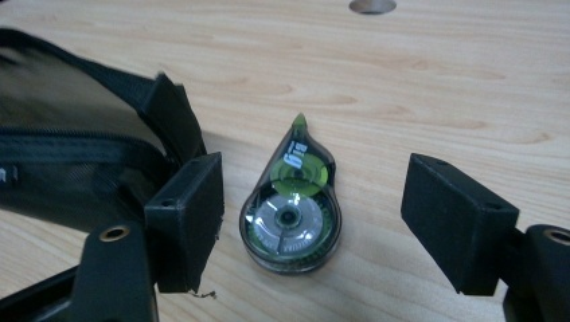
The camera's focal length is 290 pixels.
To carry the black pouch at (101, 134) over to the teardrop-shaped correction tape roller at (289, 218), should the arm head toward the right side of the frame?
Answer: Yes
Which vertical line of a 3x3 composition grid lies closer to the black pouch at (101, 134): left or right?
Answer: Left
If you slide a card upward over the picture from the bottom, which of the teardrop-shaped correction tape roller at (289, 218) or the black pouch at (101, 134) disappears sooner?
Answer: The teardrop-shaped correction tape roller
